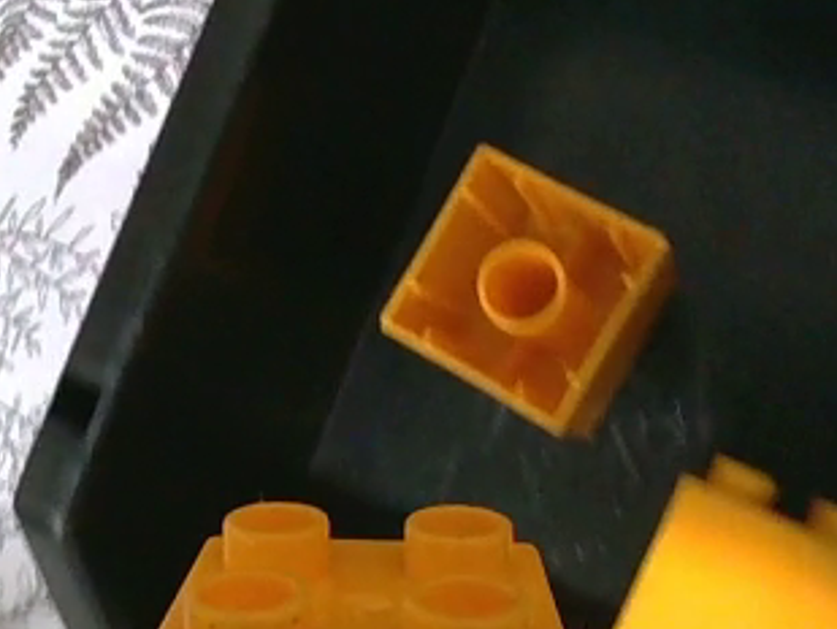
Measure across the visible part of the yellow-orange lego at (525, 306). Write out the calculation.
Actual span: about 3.1 cm
Opposite edges: (480, 385), (587, 200)
Apparent span = sqrt((587 - 480)^2 + (385 - 200)^2) = 214 px
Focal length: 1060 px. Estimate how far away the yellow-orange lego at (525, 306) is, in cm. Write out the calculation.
Distance = focal length * actual span / apparent span = 1060 * 3.1 / 214 = 15.4 cm
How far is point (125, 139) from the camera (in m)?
0.237
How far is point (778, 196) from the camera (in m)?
0.186
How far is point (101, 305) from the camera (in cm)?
14.1
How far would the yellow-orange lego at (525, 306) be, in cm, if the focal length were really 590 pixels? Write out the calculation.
Distance = focal length * actual span / apparent span = 590 * 3.1 / 214 = 8.5 cm
